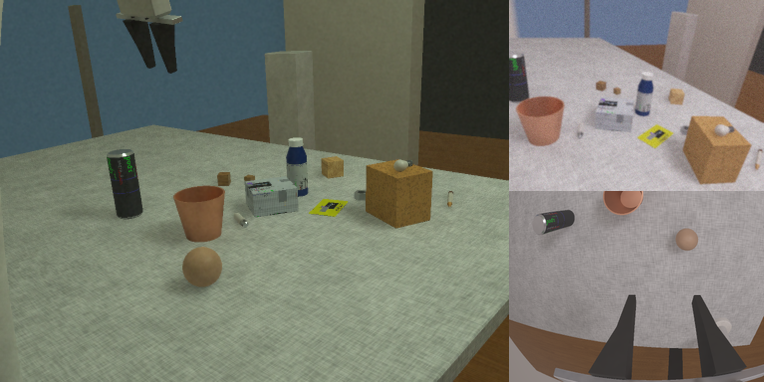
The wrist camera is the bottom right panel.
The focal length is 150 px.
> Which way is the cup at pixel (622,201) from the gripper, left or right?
left
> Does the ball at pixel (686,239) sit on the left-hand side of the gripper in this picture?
No
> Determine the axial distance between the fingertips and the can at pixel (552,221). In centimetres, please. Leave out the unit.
23.6
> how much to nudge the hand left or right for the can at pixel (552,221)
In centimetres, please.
25.4 left
